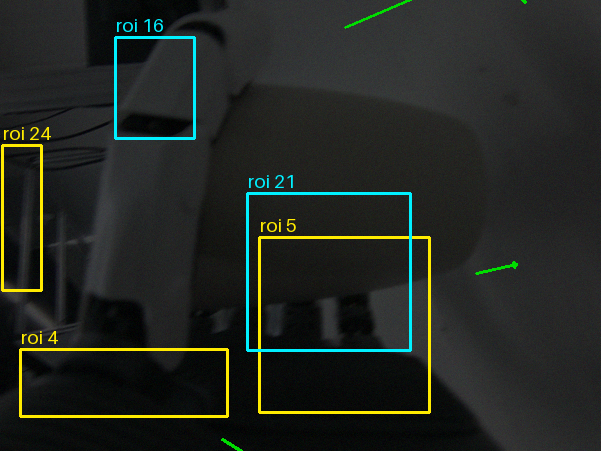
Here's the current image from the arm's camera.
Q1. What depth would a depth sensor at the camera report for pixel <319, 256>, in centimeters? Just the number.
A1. 11.7

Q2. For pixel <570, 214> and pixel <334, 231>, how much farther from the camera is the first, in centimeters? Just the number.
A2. 4.6

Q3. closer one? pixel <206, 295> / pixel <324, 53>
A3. pixel <206, 295>

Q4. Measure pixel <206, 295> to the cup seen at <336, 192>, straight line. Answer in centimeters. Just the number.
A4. 4.5

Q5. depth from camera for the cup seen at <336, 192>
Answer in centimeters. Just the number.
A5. 11.5

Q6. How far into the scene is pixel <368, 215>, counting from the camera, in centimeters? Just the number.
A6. 11.8

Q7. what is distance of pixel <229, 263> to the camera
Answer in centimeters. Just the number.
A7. 11.1

